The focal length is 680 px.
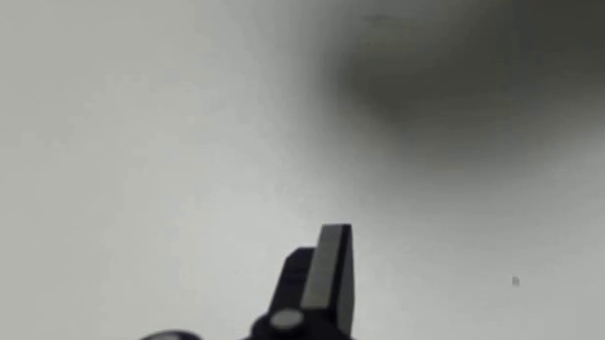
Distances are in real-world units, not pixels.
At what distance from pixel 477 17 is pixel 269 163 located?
81 mm

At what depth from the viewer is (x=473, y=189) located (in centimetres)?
21.8

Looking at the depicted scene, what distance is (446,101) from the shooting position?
21.2 cm

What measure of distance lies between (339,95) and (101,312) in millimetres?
110

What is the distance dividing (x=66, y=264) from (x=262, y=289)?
65 millimetres

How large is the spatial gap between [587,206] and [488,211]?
0.033 metres

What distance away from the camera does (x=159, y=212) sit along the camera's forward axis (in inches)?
9.11

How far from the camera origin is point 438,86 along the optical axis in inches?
8.30

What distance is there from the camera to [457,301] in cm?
22.9

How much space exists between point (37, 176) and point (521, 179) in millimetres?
156

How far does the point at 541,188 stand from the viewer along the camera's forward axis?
0.215 meters

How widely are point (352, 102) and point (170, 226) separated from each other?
0.073m

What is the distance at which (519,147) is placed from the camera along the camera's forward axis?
21.3 cm

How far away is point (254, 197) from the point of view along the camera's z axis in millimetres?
227

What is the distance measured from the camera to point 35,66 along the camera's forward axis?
0.223 metres

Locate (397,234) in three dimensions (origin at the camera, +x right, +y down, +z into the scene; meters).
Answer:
(0.032, 0.022, 0.225)

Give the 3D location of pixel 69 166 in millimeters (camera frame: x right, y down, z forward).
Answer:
(-73, -1, 231)

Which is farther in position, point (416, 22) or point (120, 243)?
point (120, 243)

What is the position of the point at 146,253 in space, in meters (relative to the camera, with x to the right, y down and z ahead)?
(-0.051, 0.028, 0.236)
